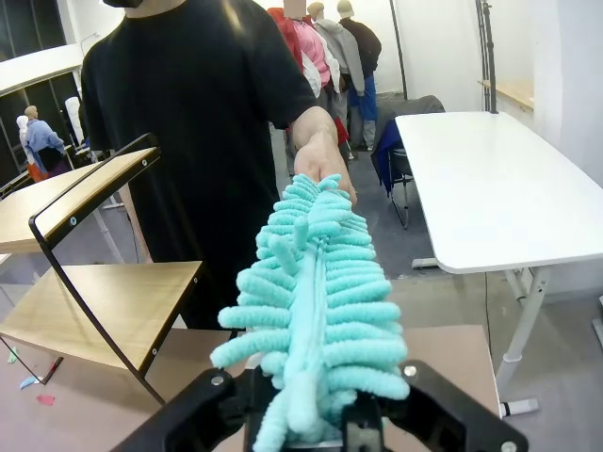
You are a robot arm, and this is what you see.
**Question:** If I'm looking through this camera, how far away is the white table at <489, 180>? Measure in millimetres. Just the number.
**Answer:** 839

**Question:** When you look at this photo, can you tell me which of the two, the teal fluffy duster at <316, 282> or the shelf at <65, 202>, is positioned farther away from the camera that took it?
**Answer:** shelf

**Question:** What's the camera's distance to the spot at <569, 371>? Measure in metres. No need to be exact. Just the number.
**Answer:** 1.05

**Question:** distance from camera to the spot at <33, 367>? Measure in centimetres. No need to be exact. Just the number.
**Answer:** 55

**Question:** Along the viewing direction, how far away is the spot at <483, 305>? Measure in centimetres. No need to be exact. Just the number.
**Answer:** 150

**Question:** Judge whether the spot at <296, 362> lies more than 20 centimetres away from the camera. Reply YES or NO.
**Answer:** NO.

